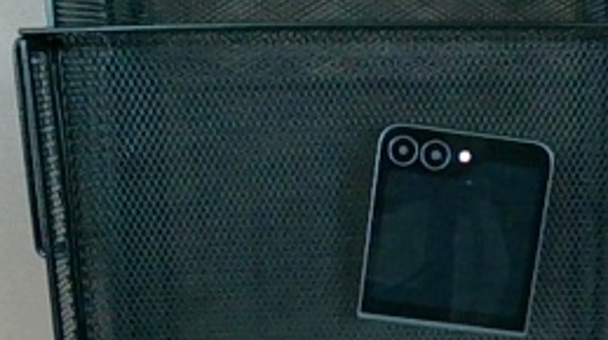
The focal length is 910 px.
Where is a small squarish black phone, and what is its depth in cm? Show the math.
Location: (456, 195)
Endpoints: (445, 325), (468, 132)
Size in the image = √((468 - 445)² + (325 - 132)²) = 194 px
True size ≈ 8.1 cm
Distance from the camera = focal length · true size / size in the image = 910 · 8.1 / 194 = 38.0 cm
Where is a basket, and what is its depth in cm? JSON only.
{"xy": [196, 151], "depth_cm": 48.2}
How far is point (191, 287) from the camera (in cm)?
50.9
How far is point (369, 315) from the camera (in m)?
0.381
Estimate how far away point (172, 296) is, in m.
0.510
